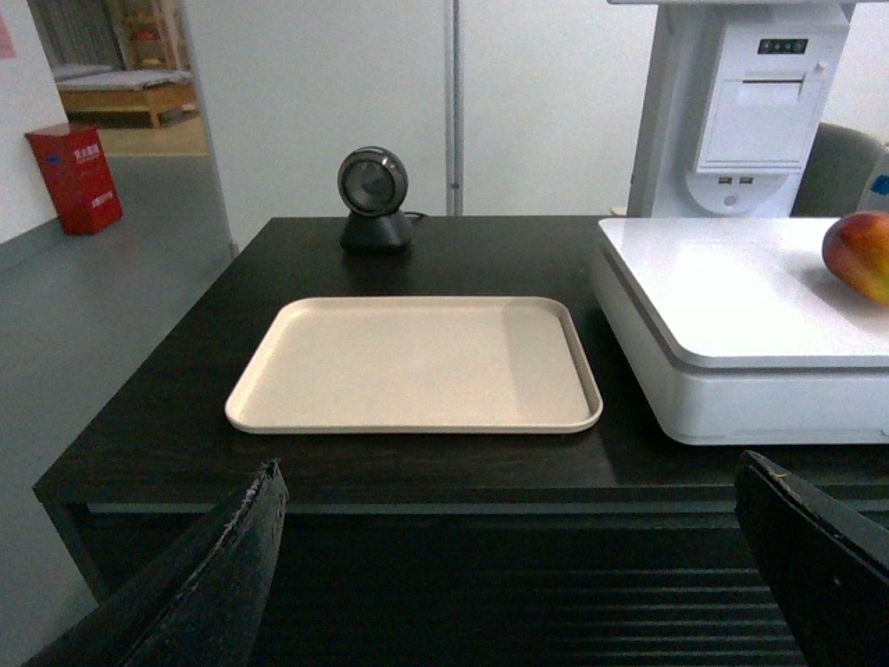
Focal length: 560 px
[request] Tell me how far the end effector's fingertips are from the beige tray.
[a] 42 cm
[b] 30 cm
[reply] a
